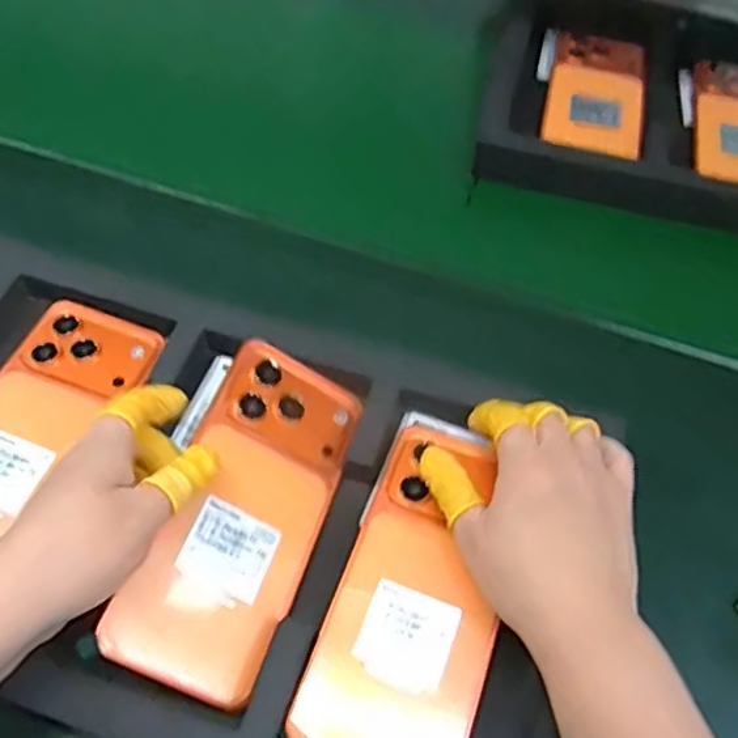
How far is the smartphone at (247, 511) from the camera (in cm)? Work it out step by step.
Edge pixels: (310, 368), (164, 682)
Real span across the line of sight ≈ 16.5 cm
Apparent span = √((310 - 164)² + (682 - 368)²) = 346 px
Focal length ≈ 740 px
Distance = focal length · real span / apparent span = 740 · 16.5 / 346 = 35.3 cm
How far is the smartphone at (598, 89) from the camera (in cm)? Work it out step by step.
Edge pixels: (608, 38), (587, 151)
Real span across the line of sight ≈ 9.2 cm
Apparent span = √((608 - 587)² + (151 - 38)²) = 115 px
Distance = focal length · real span / apparent span = 740 · 9.2 / 115 = 59.2 cm
